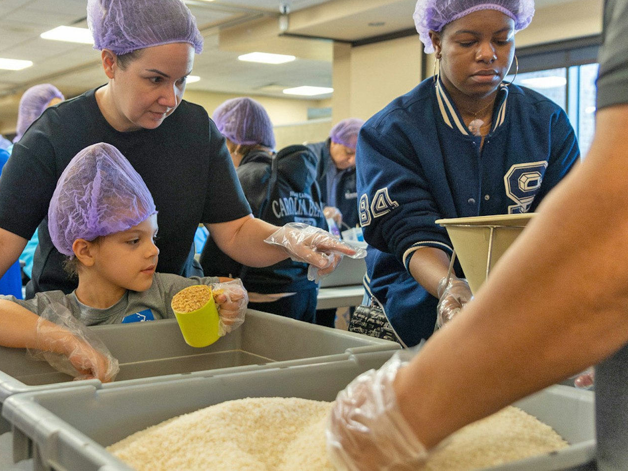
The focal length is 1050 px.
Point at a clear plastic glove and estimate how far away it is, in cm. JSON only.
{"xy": [313, 247], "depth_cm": 184.5}
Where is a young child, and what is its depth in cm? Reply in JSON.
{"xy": [101, 267], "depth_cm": 181.6}
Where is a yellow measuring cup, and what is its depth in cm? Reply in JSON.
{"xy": [196, 315], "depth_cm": 168.7}
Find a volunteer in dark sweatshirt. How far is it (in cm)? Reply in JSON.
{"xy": [268, 208], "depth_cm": 284.9}
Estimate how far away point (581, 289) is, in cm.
102.3
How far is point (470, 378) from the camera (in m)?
1.045
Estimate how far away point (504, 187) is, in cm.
178.2
